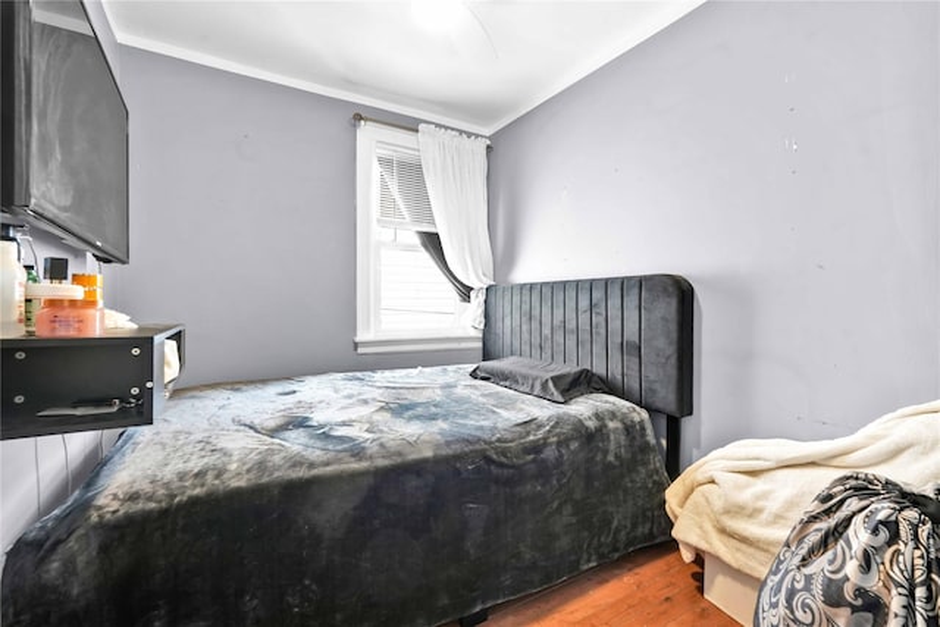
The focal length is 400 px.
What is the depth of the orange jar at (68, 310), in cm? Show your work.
Endpoints: (36, 314), (104, 314)
Physical size ≈ 14.4 cm
Apparent size = 104 − 36 = 68 px
Distance = focal length × physical size / apparent size = 400 × 14.4 / 68 = 84.7 cm
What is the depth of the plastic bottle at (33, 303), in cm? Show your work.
Endpoints: (31, 264), (31, 334)
Physical size ≈ 14.7 cm
Apparent size = 334 − 264 = 70 px
Distance = focal length × physical size / apparent size = 400 × 14.7 / 70 = 84.0 cm
